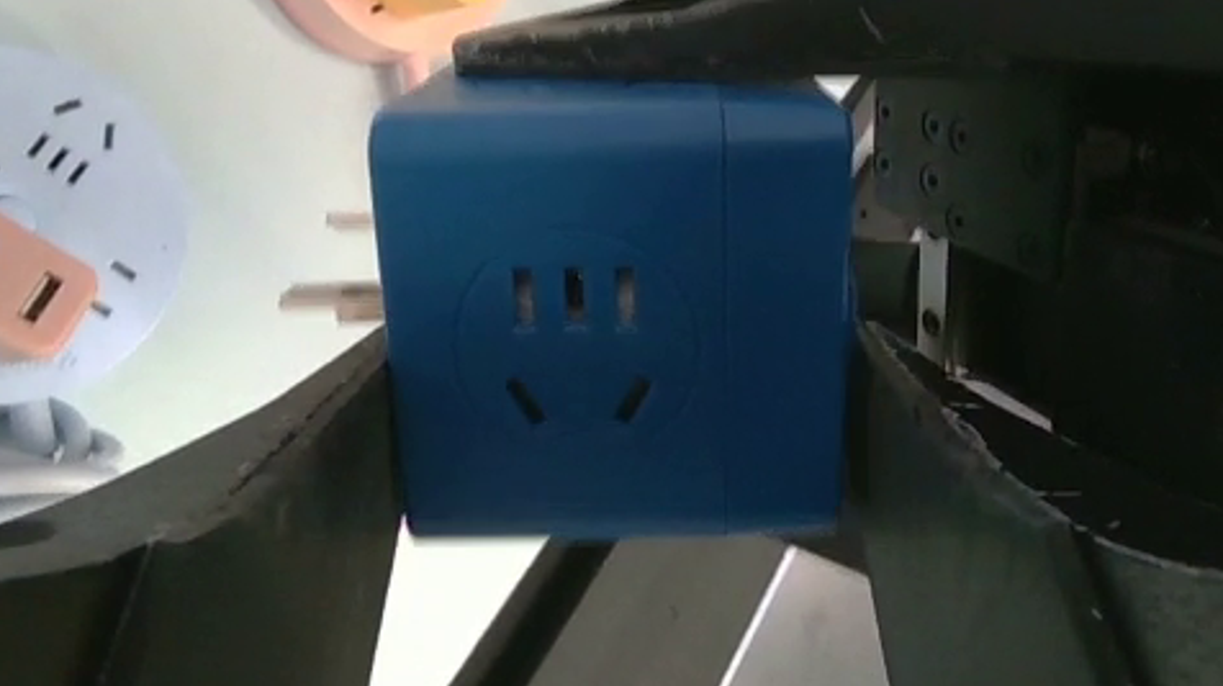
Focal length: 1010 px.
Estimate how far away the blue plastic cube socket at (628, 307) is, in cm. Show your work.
True span ≈ 5.8 cm
Endpoints: (386, 307), (849, 307)
Span in the image = 849 − 386 = 463 px
Distance from the camera = focal length × true span ÷ span in the image = 1010 × 5.8 ÷ 463 = 12.7 cm
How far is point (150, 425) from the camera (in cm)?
33.3
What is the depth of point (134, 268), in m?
0.307
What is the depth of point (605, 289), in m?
0.125
